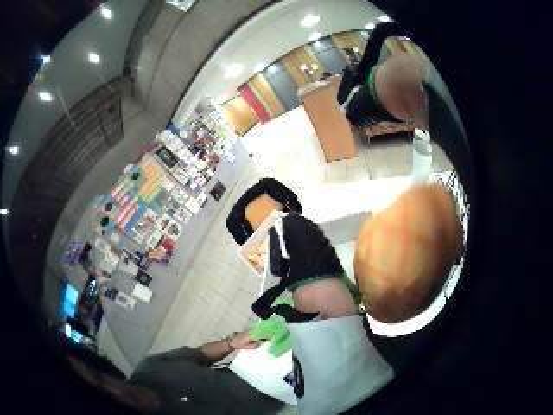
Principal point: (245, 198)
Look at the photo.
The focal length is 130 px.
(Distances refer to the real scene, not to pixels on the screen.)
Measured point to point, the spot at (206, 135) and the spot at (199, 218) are 1.74 m apart.
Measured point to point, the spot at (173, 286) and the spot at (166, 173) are 1.87 m apart.
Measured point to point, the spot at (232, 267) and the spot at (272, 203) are 1.15 m apart.
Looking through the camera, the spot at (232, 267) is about 1.62 m away.
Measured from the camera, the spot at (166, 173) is 2.00 m away.
